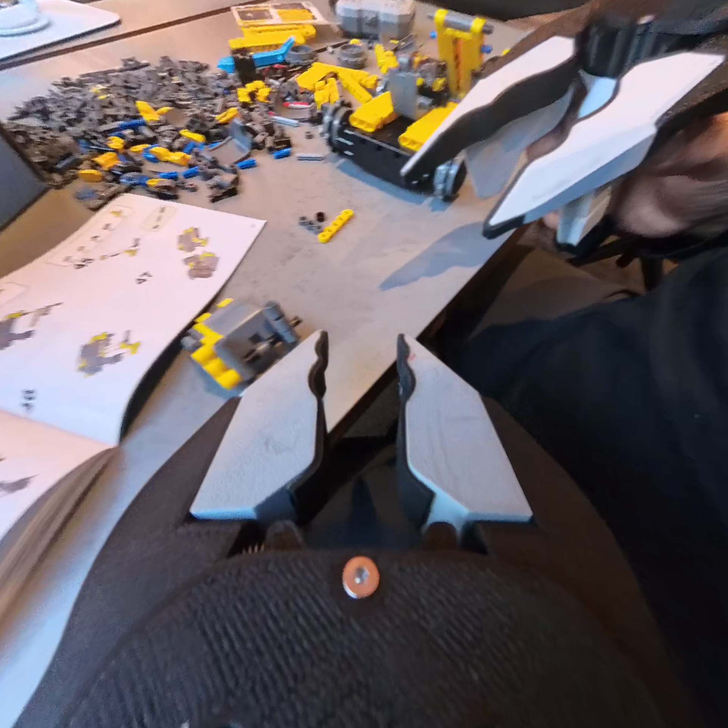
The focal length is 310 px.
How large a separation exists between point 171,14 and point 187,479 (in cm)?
73.0

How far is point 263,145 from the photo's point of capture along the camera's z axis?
28.8cm

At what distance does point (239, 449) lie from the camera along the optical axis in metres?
0.077

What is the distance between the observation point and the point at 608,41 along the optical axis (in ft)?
0.466

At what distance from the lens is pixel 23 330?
6.57 inches

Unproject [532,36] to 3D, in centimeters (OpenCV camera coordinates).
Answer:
(8.8, -17.1, 15.9)

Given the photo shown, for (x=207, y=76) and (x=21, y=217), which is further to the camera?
(x=207, y=76)

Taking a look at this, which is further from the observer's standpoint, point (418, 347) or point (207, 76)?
point (207, 76)

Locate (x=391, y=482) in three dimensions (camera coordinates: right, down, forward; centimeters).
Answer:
(1.4, 6.4, 16.3)

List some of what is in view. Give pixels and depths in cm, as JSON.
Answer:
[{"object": "open instruction booklet", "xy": [120, 283], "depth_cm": 19.7}, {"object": "table", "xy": [353, 259], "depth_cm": 22.1}]

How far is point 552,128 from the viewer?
17.3cm

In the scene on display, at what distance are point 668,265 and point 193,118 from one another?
1278 millimetres

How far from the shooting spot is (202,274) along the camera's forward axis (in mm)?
207

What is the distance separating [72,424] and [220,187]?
206 millimetres

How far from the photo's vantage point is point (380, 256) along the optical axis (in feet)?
0.731

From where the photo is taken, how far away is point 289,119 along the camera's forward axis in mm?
308

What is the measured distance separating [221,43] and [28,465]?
0.558 m

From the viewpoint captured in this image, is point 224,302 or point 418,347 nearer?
point 418,347
